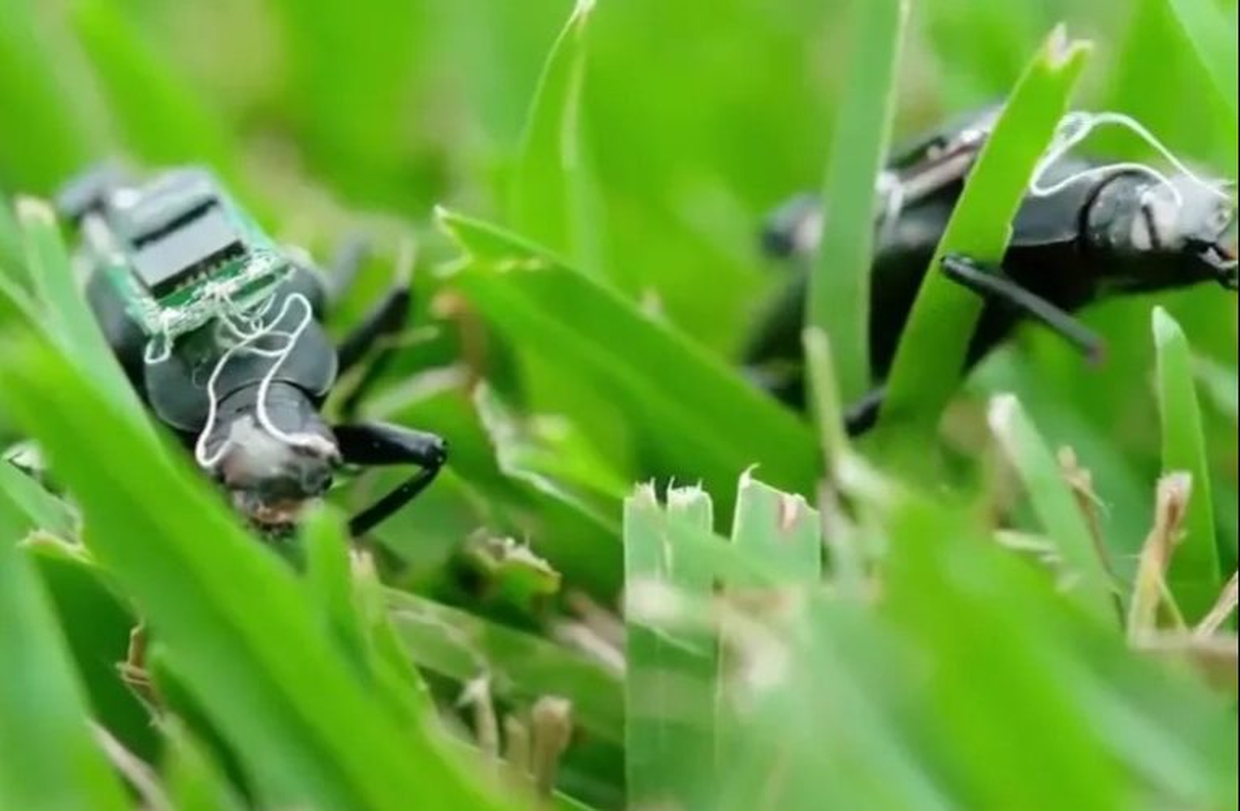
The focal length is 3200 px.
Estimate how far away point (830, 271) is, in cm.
14.2
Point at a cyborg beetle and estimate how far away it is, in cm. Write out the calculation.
Pixel: (235, 347)
Endpoints: (86, 172), (391, 513)
Size in the image = sqrt((391 - 86)**2 + (513 - 172)**2) = 457 px
Actual size ~ 1.9 cm
Depth = focal length * actual size / size in the image = 3200 * 1.9 / 457 = 13.3 cm
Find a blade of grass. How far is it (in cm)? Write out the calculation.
Pixel: (981, 242)
Endpoints: (900, 453), (1062, 31)
Size in the image = sqrt((1062 - 900)**2 + (453 - 31)**2) = 452 px
Actual size ~ 1.8 cm
Depth = focal length * actual size / size in the image = 3200 * 1.8 / 452 = 12.7 cm
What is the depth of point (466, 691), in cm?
12.7
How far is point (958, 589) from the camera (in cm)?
9.9
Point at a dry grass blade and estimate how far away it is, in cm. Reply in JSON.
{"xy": [1159, 555], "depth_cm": 12.1}
